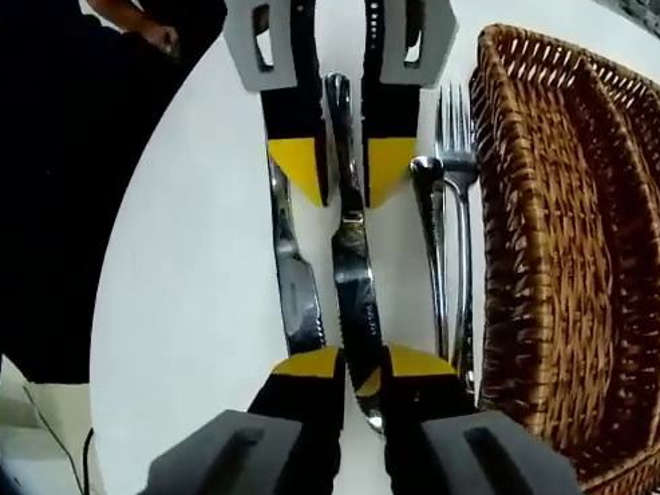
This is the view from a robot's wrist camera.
Operator: Find the depth of the surface at (159, 392).
1. 5 cm
2. 8 cm
3. 14 cm
4. 23 cm
Robot: 3
Operator: Going by depth from the camera, is the surface at (284, 32) the nearer one relative to the surface at (176, 339)?
1. Yes
2. No
Robot: 1
Operator: From where this photo was taken, how far away is the surface at (579, 228)?
1. 8 cm
2. 11 cm
3. 6 cm
4. 4 cm
Robot: 2
Operator: Along the optical axis, what's the offset from the surface at (404, 52) to the surface at (461, 171)?
1. 6 cm
2. 4 cm
Robot: 1
Operator: For this image, determine the depth of the surface at (439, 129).
1. 4 cm
2. 10 cm
3. 15 cm
4. 7 cm
Robot: 3
